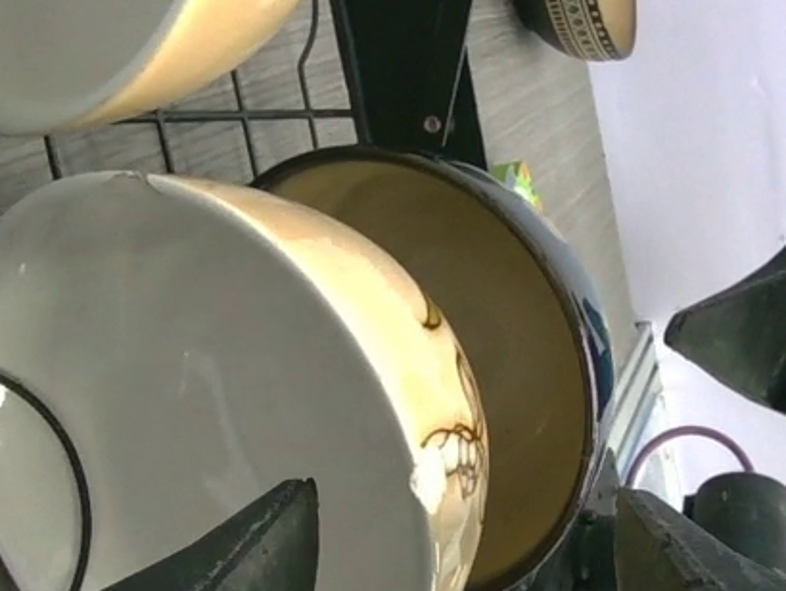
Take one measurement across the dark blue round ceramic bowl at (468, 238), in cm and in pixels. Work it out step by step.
True span: about 9.7 cm
Opposite edges: (380, 150), (573, 523)
Span in pixels = sqrt((573 - 380)^2 + (523 - 150)^2) = 420 px
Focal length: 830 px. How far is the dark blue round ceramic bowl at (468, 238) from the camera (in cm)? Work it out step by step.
Distance = focal length * true span / span in pixels = 830 * 9.7 / 420 = 19.2 cm
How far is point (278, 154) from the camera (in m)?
0.29
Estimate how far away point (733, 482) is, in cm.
50.0
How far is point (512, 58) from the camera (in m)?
0.52
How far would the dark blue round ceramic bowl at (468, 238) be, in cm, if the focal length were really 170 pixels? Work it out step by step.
Distance = focal length * true span / span in pixels = 170 * 9.7 / 420 = 3.9 cm
